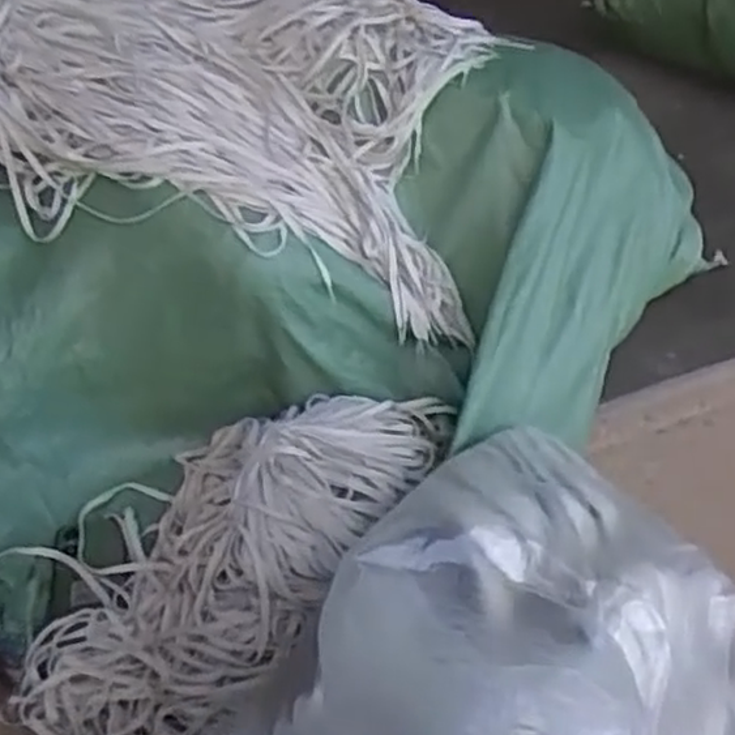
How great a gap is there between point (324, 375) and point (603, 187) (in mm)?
377

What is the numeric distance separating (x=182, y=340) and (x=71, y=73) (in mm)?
330

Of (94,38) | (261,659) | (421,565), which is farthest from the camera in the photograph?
(94,38)

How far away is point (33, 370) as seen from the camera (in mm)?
1023

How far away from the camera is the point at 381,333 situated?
1000 millimetres

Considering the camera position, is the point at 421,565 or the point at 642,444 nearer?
the point at 421,565

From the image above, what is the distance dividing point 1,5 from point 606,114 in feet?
2.405

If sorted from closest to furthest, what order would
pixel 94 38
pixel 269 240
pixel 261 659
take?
pixel 261 659
pixel 269 240
pixel 94 38

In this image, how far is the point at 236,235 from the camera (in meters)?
0.945

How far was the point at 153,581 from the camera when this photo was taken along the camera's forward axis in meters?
0.930

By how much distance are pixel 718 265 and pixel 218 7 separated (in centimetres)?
76.7

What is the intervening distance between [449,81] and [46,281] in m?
0.513

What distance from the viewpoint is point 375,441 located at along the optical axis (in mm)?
934

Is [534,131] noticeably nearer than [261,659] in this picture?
No

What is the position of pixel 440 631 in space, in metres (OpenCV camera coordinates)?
(0.048, 0.173, 0.605)

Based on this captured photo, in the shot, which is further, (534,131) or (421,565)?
(534,131)

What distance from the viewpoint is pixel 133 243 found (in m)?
0.989

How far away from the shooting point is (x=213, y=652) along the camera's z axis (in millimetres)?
819

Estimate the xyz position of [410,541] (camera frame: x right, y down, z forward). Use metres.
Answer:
(0.031, 0.126, 0.666)

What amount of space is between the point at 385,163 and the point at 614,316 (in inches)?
12.29

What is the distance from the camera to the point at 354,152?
102.9 cm

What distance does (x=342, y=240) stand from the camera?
0.976m

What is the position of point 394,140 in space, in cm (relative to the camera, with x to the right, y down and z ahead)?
(3.1, -26.0, 102.9)
